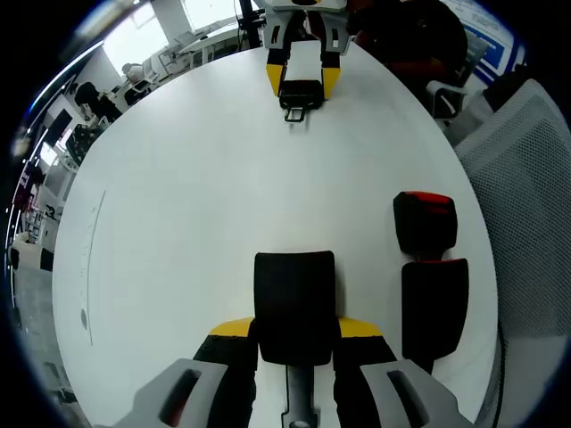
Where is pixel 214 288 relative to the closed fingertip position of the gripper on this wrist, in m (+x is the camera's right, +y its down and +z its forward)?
(-0.072, -0.006, 0.030)

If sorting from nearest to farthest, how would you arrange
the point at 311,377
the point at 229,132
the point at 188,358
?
the point at 311,377, the point at 188,358, the point at 229,132

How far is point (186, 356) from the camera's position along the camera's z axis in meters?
0.126

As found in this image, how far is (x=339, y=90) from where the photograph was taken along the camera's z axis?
218 mm

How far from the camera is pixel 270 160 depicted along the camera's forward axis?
0.596 ft

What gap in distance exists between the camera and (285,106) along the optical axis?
19.4cm

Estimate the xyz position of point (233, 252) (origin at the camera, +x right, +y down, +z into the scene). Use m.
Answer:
(-0.052, 0.022, 0.154)

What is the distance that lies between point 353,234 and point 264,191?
8.8cm

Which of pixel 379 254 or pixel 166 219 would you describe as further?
pixel 166 219

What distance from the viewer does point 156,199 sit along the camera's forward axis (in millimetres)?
189

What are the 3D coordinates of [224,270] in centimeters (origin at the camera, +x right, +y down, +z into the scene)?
(-5.9, 3.7, 15.0)

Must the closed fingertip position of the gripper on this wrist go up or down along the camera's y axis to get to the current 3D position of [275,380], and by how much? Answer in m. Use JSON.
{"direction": "down", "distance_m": 0.065}

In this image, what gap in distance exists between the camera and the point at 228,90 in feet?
0.837

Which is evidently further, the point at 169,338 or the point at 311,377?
the point at 169,338

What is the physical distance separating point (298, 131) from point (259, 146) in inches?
1.84

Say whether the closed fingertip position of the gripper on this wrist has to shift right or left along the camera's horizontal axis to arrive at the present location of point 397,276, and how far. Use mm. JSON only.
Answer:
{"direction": "right", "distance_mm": 79}

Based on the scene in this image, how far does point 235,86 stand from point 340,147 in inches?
9.65

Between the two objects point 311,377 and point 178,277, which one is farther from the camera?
point 178,277

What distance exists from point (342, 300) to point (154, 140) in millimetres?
365

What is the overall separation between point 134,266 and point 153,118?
1.115ft

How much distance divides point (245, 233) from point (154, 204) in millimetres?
138

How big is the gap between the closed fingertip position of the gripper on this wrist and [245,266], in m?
0.061

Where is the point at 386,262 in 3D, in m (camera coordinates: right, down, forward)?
(0.074, 0.028, 0.137)

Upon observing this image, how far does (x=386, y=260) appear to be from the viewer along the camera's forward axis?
0.450ft

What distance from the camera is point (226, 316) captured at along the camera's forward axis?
0.450 ft

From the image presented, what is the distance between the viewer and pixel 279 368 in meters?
0.119

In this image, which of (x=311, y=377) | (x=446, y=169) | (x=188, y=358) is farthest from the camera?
(x=446, y=169)
